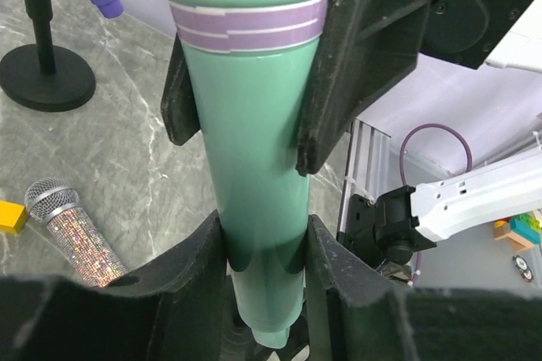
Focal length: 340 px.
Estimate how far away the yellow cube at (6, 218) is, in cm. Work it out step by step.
Real span: about 3.0 cm
Endpoints: (4, 231), (10, 202)
Span in the image = sqrt((10 - 4)^2 + (231 - 202)^2) = 30 px
Depth = focal length * real span / span in the image = 340 * 3.0 / 30 = 34.0 cm
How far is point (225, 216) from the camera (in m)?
0.114
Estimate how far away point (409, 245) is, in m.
0.438
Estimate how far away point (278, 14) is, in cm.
6.8
